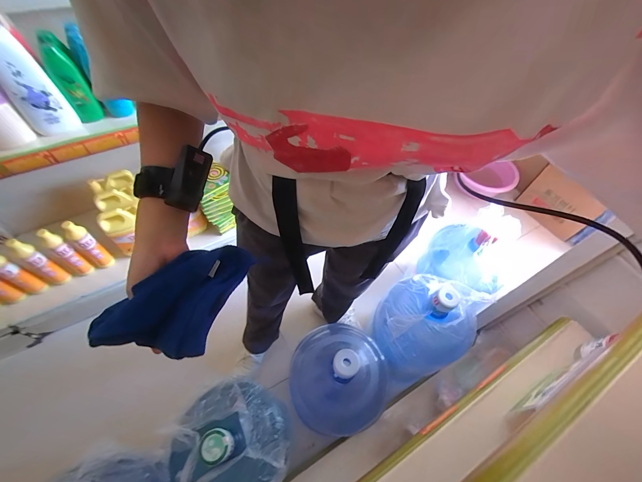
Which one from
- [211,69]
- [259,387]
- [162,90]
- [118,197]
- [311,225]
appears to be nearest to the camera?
[211,69]

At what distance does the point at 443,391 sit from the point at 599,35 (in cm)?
85.2

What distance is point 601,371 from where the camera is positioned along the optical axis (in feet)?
1.056

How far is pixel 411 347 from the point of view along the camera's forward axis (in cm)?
74.5

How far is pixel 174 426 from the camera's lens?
0.607 metres

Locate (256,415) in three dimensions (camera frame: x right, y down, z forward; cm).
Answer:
(-14.2, 38.5, 64.3)

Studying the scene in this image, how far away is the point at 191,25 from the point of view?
189 mm

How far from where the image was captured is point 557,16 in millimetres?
141

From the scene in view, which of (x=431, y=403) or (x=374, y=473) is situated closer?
(x=374, y=473)

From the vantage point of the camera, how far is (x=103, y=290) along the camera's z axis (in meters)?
1.039

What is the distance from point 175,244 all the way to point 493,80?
1.062ft

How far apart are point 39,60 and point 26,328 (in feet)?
2.839

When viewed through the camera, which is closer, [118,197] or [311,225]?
[311,225]

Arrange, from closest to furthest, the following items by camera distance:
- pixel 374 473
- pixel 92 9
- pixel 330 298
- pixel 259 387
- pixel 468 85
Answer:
1. pixel 468 85
2. pixel 92 9
3. pixel 374 473
4. pixel 259 387
5. pixel 330 298

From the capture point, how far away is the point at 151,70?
0.258m

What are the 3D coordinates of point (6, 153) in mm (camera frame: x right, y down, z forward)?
(-675, -188, 624)

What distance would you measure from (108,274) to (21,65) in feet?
2.381

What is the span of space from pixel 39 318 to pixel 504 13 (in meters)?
1.391

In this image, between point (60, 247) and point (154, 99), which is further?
point (60, 247)

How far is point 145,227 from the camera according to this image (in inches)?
12.20

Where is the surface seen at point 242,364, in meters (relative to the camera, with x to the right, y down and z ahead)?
(-0.260, 0.408, 0.962)

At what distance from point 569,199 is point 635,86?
54.25 inches

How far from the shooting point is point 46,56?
0.637m
